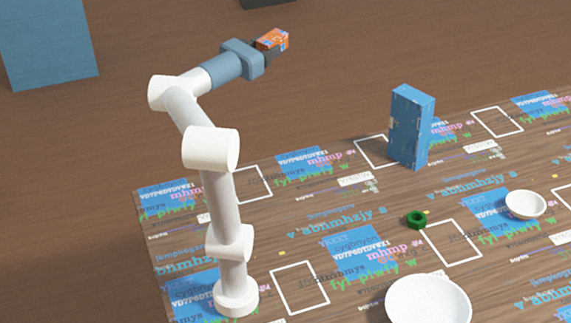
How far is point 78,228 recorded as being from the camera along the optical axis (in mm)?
2322

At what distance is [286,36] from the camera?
136.0cm

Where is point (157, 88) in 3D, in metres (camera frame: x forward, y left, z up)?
(1.191, 0.225, 0.128)

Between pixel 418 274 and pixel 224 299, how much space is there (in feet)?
1.186

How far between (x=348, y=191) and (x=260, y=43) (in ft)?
1.300

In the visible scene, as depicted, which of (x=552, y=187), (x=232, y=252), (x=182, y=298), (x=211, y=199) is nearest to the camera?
(x=211, y=199)

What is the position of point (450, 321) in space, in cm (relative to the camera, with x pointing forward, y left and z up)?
(121.5, -29.6, -28.7)

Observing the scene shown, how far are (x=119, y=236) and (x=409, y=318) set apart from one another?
4.329ft

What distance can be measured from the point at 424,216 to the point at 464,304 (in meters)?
0.249

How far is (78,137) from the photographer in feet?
8.993

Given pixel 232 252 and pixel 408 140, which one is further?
pixel 408 140

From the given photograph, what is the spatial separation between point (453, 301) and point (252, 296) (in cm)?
36.6

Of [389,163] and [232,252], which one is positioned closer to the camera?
[232,252]

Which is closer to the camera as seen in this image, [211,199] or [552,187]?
[211,199]

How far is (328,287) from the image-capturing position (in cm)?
129.2

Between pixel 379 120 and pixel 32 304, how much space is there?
1.488 metres

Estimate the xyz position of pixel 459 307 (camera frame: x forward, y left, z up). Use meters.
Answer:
(1.219, -0.314, -0.264)

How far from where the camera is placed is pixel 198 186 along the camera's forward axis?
60.60 inches

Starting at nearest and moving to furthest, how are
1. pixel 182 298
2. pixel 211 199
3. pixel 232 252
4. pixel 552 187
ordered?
1. pixel 211 199
2. pixel 232 252
3. pixel 182 298
4. pixel 552 187

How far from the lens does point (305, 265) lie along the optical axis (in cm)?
133.9

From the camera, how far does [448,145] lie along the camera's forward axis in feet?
5.362

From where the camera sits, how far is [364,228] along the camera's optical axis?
141.8 centimetres

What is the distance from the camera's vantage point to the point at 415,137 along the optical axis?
4.941 feet
